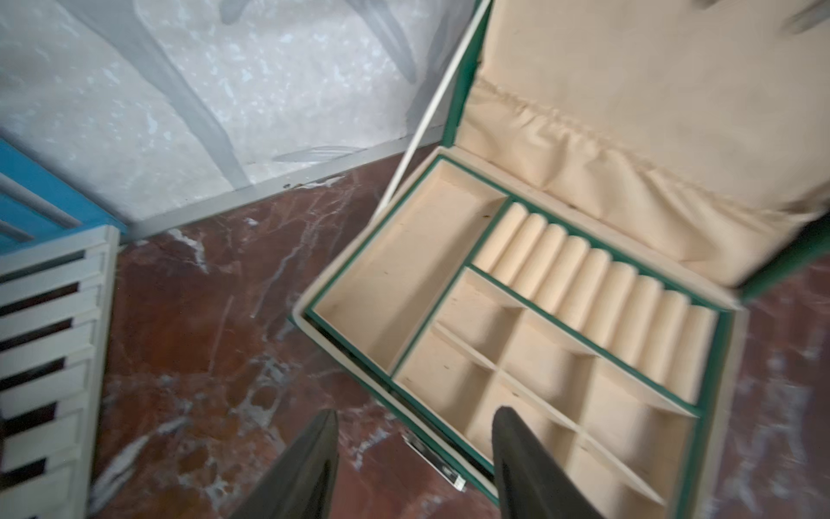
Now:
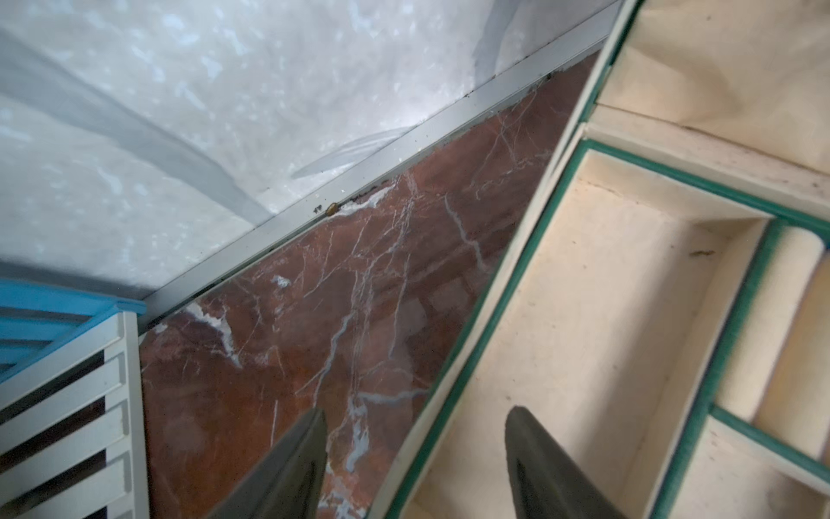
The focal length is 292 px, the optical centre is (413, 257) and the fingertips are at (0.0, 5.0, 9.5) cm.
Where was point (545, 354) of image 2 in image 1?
[408, 254]
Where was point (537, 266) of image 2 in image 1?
[413, 213]
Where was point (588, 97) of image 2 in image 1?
[446, 138]
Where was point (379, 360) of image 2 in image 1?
[313, 275]
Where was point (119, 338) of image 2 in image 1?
[104, 242]
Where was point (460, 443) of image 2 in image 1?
[355, 288]
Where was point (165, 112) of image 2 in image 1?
[207, 91]
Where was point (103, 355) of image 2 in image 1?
[84, 253]
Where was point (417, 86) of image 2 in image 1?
[369, 123]
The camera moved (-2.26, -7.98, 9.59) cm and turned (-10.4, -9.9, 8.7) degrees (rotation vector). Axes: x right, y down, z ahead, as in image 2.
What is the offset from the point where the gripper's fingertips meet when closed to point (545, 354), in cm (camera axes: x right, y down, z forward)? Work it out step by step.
Match in image 1: (408, 254)
Lens distortion: small
With the camera's turn undone = (408, 254) rotated by (10.4, 9.9, -8.7) degrees = (455, 197)
Disparity in y = 197 − 354 = -157 px
Pixels from centre = 197 − 257 = -60 px
Depth = (focal length × move down − pixels from centre × move ahead) ÷ disparity = (292 × (-7.98) − (-60) × 9.59) ÷ (-157) = (-2330.16 − (-575.4)) ÷ (-157) = -1754.76 ÷ (-157) = 11.2 cm
Right of the camera ≈ 5.1 cm
Down from the camera ≈ 3.5 cm
From the fingertips = (right, down, depth) − fingertips = (5.1, 3.5, 11.2) − (0.0, 5.0, 9.5) = (5.1, -1.5, 1.7) cm
Between the fingers? no
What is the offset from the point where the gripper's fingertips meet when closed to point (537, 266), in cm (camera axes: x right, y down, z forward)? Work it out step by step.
Match in image 1: (413, 213)
Lens distortion: small
With the camera's turn undone = (413, 213) rotated by (10.4, 9.9, -8.7) degrees = (454, 152)
Disparity in y = 152 − 266 = -114 px
Pixels from centre = 152 − 257 = -105 px
Depth = (focal length × move down − pixels from centre × move ahead) ÷ disparity = (292 × (-7.98) − (-105) × 9.59) ÷ (-114) = (-2330.16 − (-1006.95)) ÷ (-114) = -1323.21 ÷ (-114) = 11.6 cm
Right of the camera = (x − centre x) × depth ÷ focal length = (537 − 413) × 11.6 ÷ 292 = 4.9 cm
Down from the camera = (y − centre y) × depth ÷ focal length = (266 − 257) × 11.6 ÷ 292 = 0.4 cm
From the fingertips = (right, down, depth) − fingertips = (4.9, 0.4, 11.6) − (0.0, 5.0, 9.5) = (4.9, -4.6, 2.1) cm
Between the fingers? no
